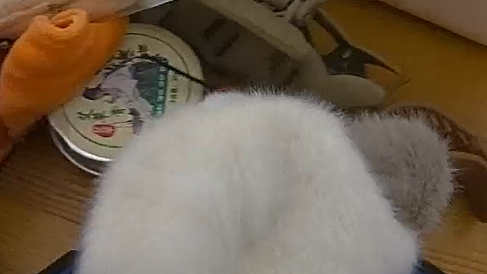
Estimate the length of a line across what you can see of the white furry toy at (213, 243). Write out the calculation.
True size ~ 7.0 cm
Opposite edges: (80, 259), (400, 221)
Size in the image = sqrt((400 - 80)**2 + (259 - 221)**2) = 322 px
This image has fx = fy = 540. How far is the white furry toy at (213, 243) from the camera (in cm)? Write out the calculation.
Depth = focal length * true size / size in the image = 540 * 7.0 / 322 = 11.7 cm
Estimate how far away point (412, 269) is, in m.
0.111
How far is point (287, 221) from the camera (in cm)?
11.5
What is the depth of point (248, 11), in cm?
14.8
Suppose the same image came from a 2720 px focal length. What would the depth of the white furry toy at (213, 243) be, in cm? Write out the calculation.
Depth = focal length * true size / size in the image = 2720 * 7.0 / 322 = 59.1 cm
